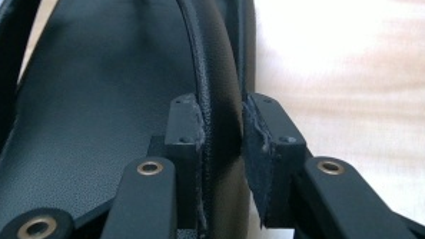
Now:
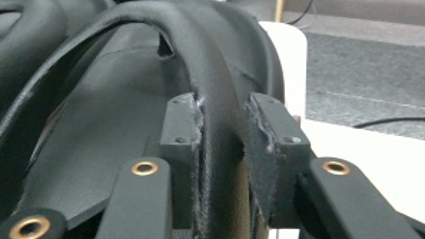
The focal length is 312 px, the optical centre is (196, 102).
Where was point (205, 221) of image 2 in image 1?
moved
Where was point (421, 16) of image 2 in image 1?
out of view
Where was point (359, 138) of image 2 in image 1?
out of view
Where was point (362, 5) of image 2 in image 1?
out of view
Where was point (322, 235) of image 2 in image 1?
on the gripper
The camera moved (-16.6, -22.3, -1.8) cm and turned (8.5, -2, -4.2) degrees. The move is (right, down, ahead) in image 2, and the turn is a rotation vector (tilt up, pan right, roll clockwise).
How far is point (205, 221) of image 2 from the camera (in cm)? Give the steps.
Same point in image 1: it moved, so can't triangulate
Depth by eye ≈ 8.2 cm
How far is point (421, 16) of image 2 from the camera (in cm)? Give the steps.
Same point in image 1: out of view, so can't triangulate
Depth by eye ≈ 154.2 cm
